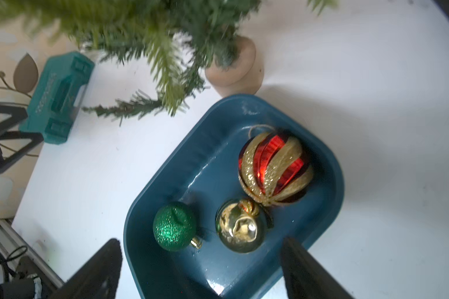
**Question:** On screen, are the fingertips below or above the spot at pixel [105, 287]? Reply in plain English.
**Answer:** In the 2D image, the fingertips are above the spot at pixel [105, 287].

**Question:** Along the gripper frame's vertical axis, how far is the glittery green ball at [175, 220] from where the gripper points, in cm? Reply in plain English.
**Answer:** The TCP, moving up or down in the tool frame to center on the glittery green ball at [175, 220], needs to go 11.4 centimetres down.

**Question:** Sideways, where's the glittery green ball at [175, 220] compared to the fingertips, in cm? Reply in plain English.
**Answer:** To be in line with the glittery green ball at [175, 220], the fingertips should slide 2.8 centimetres left.

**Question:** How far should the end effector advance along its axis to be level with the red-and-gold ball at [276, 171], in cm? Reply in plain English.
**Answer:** Ignoring sideways offset, the red-and-gold ball at [276, 171] is ahead of the fingertips along the gripper's pointing direction by 9.2 centimetres.

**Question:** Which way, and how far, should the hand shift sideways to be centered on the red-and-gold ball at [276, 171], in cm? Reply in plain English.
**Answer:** The lateral offset of the red-and-gold ball at [276, 171] from the gripper fingertips is 7.6 centimetres right.

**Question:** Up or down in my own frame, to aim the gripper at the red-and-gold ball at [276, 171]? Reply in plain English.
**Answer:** In the tool frame, pointing straight at the red-and-gold ball at [276, 171] requires the gripper to move down.

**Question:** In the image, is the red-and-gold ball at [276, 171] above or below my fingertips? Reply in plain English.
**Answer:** In the image, the red-and-gold ball at [276, 171] is above the fingertips.

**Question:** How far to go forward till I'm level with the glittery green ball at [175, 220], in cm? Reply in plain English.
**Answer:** Along the tool axis, the glittery green ball at [175, 220] sits beyond the tool tip by 12.1 centimetres.

